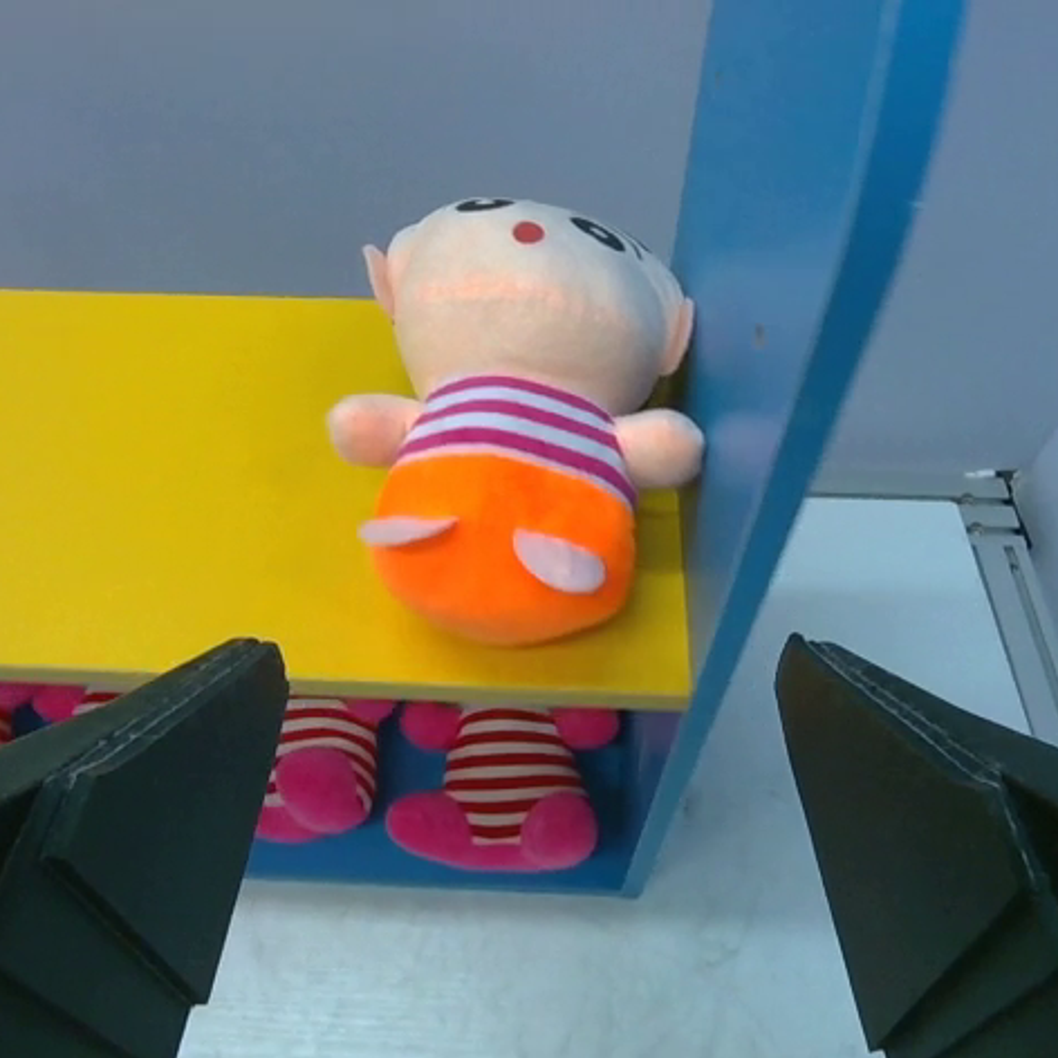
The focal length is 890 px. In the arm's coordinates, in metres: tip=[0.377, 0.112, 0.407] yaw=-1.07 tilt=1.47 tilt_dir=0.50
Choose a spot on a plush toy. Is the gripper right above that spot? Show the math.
Plush toy: at (539, 323)
Spot straight below the gripper: (527, 991)
Offset right in the image ≈ 0.006 m
Offset up in the image ≈ 0.148 m
Image right, in the arm's axes = (cos(yaw), sin(yaw)) = (cos(-1.07), sin(-1.07)) = (0.480, -0.877)
Image up, in the arm's axes = (-sin(yaw), cos(yaw)) = (0.877, 0.480)
Move = offset right × image right + offset up × image up = 0.006 × (0.480, -0.877) + 0.148 × (0.877, 0.480) = (0.133, 0.066) m
Target = tip + move = (0.377, 0.112) + (0.133, 0.066) = (0.510, 0.178) m
Distance to move = √(0.133² + 0.066²) = 0.148 m
Lined up (within 0.02 m)? 0.148 ≥ 0.02, so no
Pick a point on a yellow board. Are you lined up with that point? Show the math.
Yellow board: at (79, 487)
Spot straight below the gripper: (527, 991)
Offset right in the image ≈ -0.178 m
Offset up in the image ≈ 0.145 m
Image right, in the arm's axes = (cos(yaw), sin(yaw)) = (cos(-1.07), sin(-1.07)) = (0.480, -0.877)
Image up, in the arm's axes = (-sin(yaw), cos(yaw)) = (0.877, 0.480)
Move = offset right × image right + offset up × image up = -0.178 × (0.480, -0.877) + 0.145 × (0.877, 0.480) = (0.042, 0.226) m
Target = tip + move = (0.377, 0.112) + (0.042, 0.226) = (0.419, 0.338) m
Distance to move = √(0.042² + 0.226²) = 0.230 m
Lined up (within 0.02 m)? 0.230 ≥ 0.02, so no
